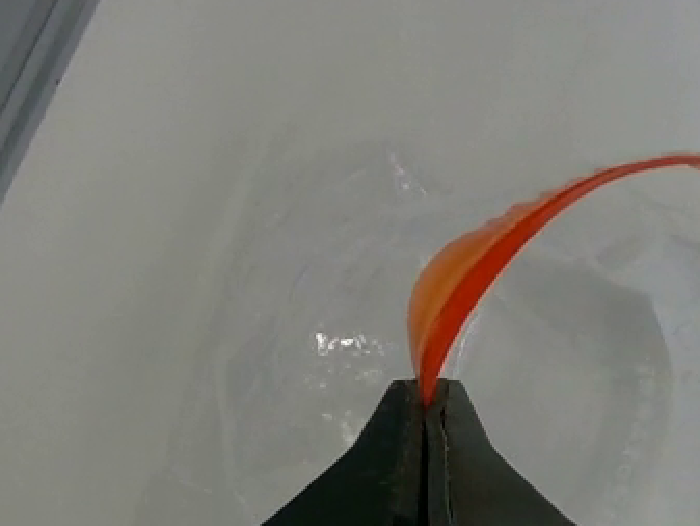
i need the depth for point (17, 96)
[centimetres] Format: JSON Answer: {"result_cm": 46.9}
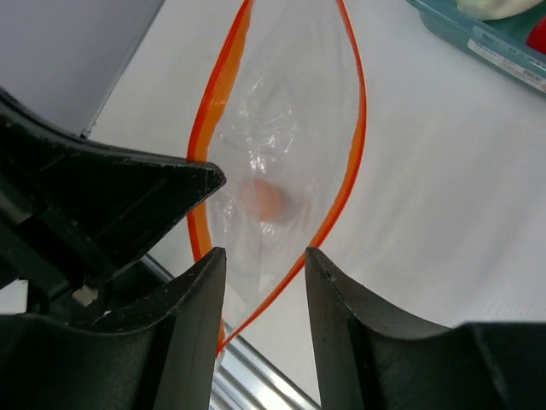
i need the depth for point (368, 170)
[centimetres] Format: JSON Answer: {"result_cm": 38.5}
